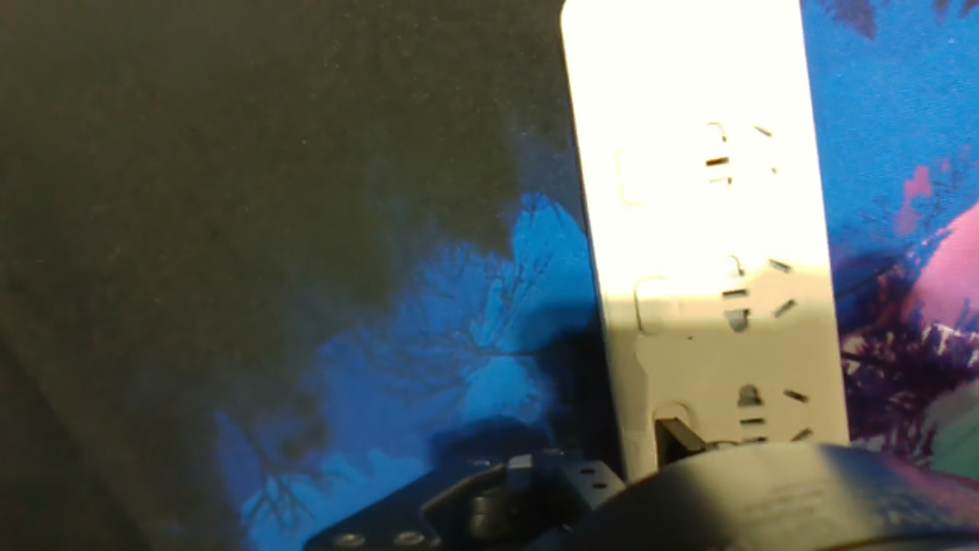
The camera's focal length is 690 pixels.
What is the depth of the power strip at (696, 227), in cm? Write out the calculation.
Real size ≈ 7.2 cm
Edges: (592, 241), (824, 210)
Apparent size = √((824 − 592)² + (241 − 210)²) = 234 px
Depth = focal length × real size / apparent size = 690 × 7.2 / 234 = 21.2 cm
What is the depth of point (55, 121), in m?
0.254
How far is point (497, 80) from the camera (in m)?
0.244
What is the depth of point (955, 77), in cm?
23.7
